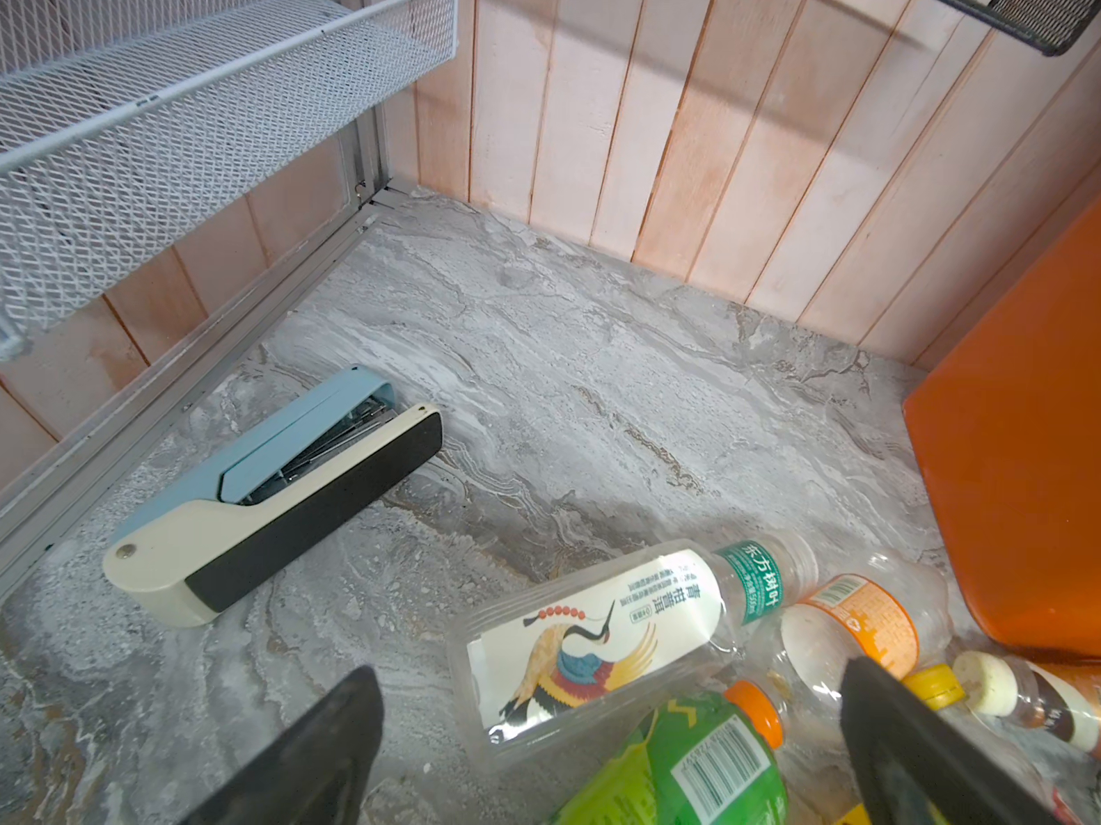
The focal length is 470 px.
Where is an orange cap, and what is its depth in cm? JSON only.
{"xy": [752, 701], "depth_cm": 22.2}
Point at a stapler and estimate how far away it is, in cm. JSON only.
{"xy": [232, 522], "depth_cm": 21.5}
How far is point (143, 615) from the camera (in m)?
0.219
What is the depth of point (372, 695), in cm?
9.0
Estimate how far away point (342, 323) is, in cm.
34.8
